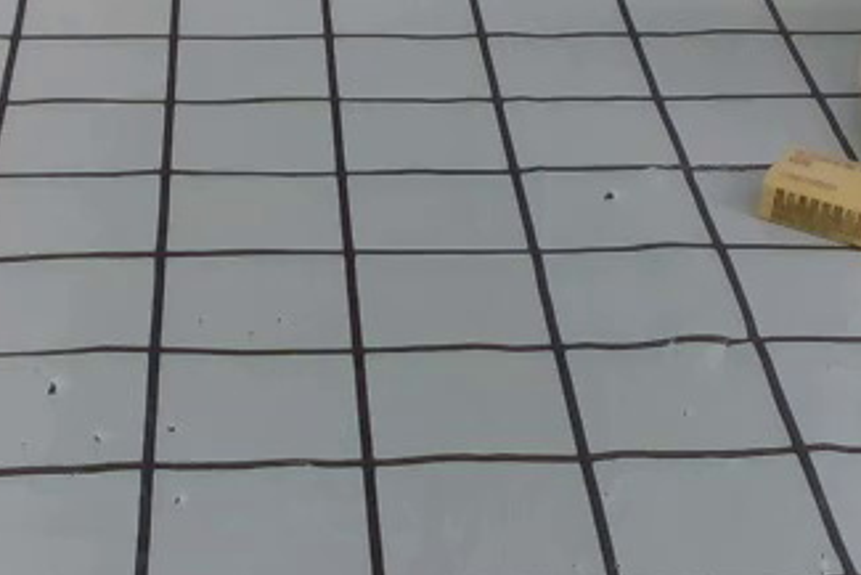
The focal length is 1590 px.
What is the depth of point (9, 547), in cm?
34.4
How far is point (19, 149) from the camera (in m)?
0.46
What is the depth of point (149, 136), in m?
0.47
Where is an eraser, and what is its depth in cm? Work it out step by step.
Pixel: (833, 202)
Edge pixels: (823, 238), (840, 160)
Size in the image = sqrt((840 - 823)**2 + (238 - 160)**2) = 80 px
Actual size ~ 2.3 cm
Distance from the camera = focal length * actual size / size in the image = 1590 * 2.3 / 80 = 45.7 cm
